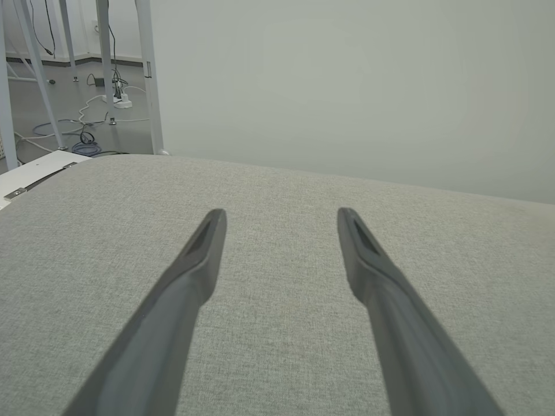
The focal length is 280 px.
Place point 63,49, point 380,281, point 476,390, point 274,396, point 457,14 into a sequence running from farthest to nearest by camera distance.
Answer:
point 63,49 > point 457,14 > point 274,396 > point 380,281 > point 476,390

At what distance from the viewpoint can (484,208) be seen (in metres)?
0.426

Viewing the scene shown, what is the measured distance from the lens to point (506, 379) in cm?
20.8

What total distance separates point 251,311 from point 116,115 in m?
1.744

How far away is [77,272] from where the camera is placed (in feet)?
0.793

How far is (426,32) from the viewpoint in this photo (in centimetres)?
51.8

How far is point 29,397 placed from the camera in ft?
0.543

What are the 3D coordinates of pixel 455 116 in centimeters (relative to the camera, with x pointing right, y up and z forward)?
(38.4, 19.9, 60.3)

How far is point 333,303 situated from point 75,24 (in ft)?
9.810

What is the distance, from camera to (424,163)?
0.671 m

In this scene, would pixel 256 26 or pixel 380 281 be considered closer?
pixel 380 281

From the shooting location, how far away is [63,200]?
330 millimetres

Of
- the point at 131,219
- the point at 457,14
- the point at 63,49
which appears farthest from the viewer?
the point at 63,49

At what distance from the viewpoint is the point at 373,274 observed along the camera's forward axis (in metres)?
0.078

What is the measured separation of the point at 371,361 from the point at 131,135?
4.939ft

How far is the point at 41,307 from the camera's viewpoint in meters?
0.212

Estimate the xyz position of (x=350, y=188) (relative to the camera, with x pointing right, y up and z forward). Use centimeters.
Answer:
(10.9, 3.0, 42.4)

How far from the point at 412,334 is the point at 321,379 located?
162mm

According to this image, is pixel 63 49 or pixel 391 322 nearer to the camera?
pixel 391 322

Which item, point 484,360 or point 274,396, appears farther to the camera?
point 484,360

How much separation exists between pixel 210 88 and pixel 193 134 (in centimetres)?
12.5

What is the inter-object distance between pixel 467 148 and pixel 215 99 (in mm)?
588

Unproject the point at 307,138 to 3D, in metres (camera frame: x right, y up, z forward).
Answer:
(0.072, 0.166, 0.665)
